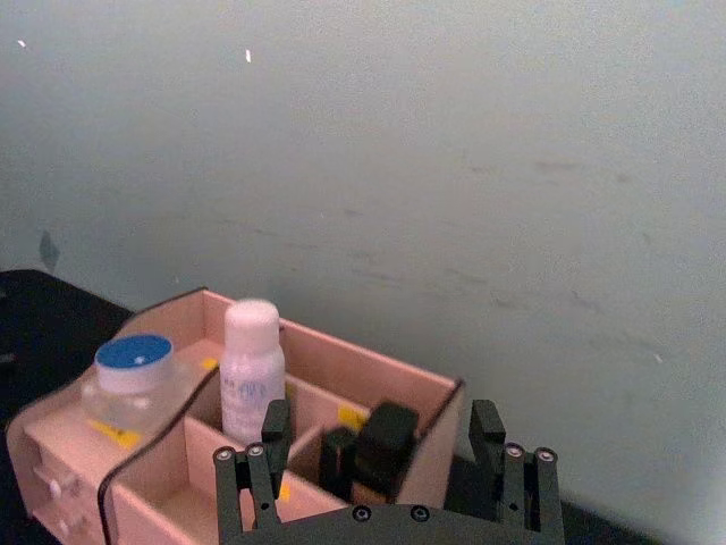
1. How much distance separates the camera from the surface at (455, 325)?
The depth of the surface at (455, 325) is 42.1 cm.
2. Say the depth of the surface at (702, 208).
From the lens, the surface at (702, 208) is about 30.1 cm away.
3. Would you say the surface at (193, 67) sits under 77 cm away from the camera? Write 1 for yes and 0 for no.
1
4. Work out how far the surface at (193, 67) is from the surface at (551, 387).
Measured in 3D, the distance from the surface at (193, 67) to the surface at (551, 387) is 49.2 cm.
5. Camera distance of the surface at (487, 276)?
The depth of the surface at (487, 276) is 39.2 cm.
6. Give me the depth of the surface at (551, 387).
The surface at (551, 387) lies at roughly 39.1 cm from the camera.
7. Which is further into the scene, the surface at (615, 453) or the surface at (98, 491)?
Seen from the camera, of the surface at (615, 453) and the surface at (98, 491) the further one is the surface at (615, 453).
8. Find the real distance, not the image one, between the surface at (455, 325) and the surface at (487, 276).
The surface at (487, 276) lies at a distance from the surface at (455, 325) of about 5.9 cm.
